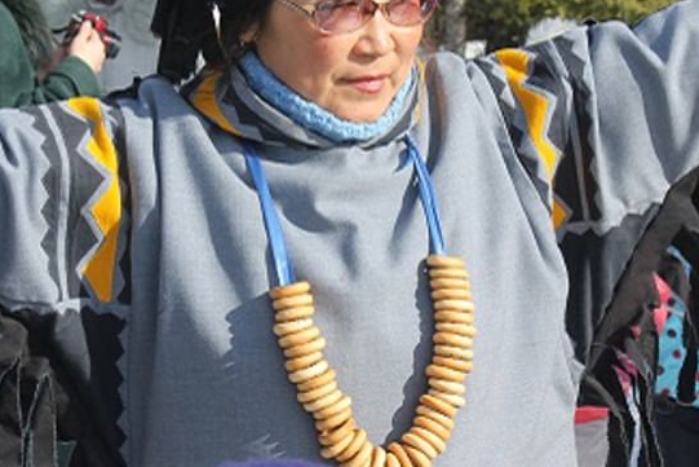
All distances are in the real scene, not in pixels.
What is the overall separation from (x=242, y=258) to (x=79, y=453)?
0.38 meters

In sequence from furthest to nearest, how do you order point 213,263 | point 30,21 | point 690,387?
1. point 30,21
2. point 690,387
3. point 213,263

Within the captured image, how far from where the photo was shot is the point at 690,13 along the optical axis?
2.23 metres

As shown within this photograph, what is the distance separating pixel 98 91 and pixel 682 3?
2.33 m

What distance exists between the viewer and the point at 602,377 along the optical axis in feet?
7.72

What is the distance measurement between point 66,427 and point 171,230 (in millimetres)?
323

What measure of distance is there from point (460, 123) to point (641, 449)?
65cm

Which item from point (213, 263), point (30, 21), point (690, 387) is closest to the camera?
point (213, 263)

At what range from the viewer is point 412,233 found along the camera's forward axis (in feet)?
6.91

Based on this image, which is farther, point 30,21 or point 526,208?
point 30,21

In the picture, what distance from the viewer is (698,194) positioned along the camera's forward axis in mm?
2359

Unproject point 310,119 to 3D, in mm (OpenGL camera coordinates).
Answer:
(-55, 161, -2104)

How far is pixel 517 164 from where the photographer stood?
220 cm

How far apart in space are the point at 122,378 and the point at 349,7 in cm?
61

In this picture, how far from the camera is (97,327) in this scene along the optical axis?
6.83 ft

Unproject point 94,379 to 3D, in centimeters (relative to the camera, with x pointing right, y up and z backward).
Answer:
(-36, -20, -210)

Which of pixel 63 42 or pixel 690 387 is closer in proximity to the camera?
pixel 690 387

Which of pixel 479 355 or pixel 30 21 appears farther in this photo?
pixel 30 21

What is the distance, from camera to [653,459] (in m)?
2.43

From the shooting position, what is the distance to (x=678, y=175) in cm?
225

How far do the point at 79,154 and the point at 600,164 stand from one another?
2.49 feet

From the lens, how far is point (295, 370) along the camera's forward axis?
2.02 meters

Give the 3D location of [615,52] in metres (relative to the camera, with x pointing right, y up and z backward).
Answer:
(0.40, 0.27, -2.23)
